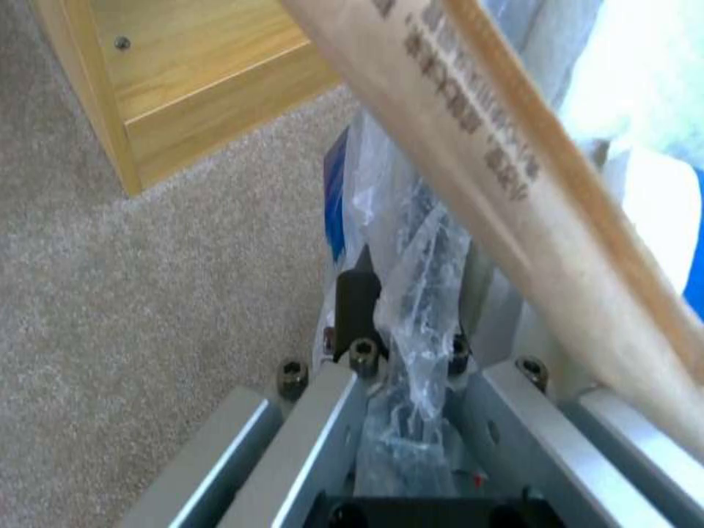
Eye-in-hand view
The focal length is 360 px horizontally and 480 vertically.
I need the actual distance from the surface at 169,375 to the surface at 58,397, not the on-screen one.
9.4 cm
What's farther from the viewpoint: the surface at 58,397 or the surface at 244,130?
the surface at 244,130
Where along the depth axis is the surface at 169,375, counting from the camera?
36.1 cm
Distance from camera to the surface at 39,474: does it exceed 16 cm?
yes
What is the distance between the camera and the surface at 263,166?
46.5 cm
